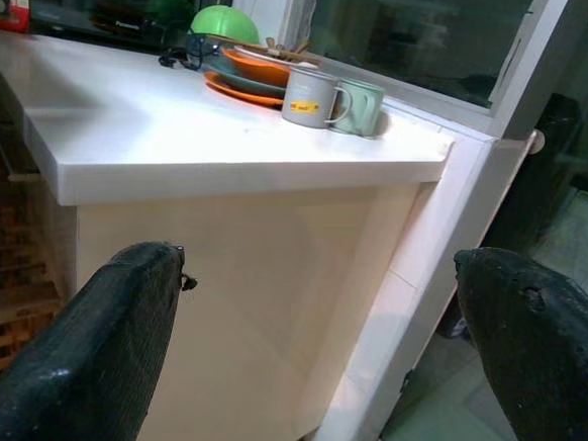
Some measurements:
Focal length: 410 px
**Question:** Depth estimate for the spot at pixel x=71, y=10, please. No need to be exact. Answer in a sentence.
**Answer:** From the lens, the spot at pixel x=71, y=10 is about 0.93 metres away.

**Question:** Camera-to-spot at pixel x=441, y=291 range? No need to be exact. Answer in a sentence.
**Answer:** The depth at the spot at pixel x=441, y=291 is 0.83 metres.

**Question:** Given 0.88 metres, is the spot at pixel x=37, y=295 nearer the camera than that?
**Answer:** yes

